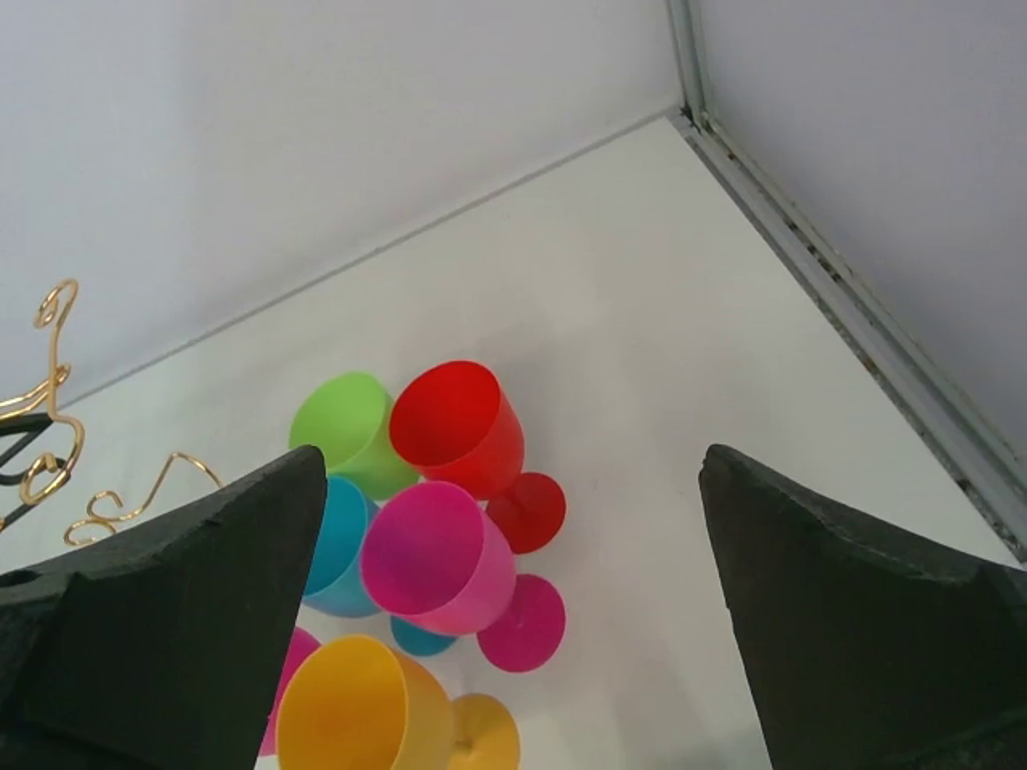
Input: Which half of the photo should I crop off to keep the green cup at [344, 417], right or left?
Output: right
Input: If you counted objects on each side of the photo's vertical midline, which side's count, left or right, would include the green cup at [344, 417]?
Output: left
